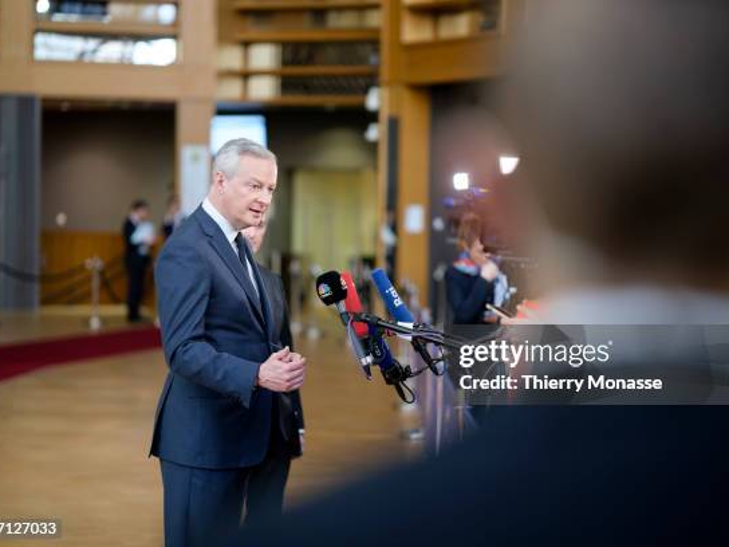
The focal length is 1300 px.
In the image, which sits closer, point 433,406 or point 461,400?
point 461,400

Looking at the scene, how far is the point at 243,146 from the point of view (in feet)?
9.29

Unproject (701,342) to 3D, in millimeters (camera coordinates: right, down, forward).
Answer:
(555, 114, 2132)

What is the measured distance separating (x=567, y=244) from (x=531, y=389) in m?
0.36

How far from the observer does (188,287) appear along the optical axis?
108 inches

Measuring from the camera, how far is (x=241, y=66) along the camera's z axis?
18179mm

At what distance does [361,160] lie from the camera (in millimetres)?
19516

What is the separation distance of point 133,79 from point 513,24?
14.1 meters

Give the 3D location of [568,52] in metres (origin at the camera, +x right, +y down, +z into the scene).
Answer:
(0.38, -0.41, 2.44)

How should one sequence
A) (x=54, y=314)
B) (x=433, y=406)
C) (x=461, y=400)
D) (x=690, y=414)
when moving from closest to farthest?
(x=690, y=414) → (x=461, y=400) → (x=433, y=406) → (x=54, y=314)

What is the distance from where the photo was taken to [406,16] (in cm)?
1582

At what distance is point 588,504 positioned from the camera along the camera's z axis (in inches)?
69.8

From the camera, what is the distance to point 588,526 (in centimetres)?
175

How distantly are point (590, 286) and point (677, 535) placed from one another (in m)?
0.62

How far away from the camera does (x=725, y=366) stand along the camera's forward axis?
207cm

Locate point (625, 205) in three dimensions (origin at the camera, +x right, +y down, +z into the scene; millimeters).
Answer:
(447, -116, 2223)

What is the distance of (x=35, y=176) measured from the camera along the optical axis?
15.8 metres

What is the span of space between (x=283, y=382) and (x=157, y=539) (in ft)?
7.35

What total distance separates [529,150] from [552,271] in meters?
0.33

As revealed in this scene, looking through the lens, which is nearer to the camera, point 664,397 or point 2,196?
point 664,397

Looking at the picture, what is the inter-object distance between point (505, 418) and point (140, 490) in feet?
12.8

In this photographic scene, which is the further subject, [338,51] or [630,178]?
[338,51]

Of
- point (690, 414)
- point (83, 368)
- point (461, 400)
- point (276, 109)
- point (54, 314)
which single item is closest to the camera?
point (690, 414)
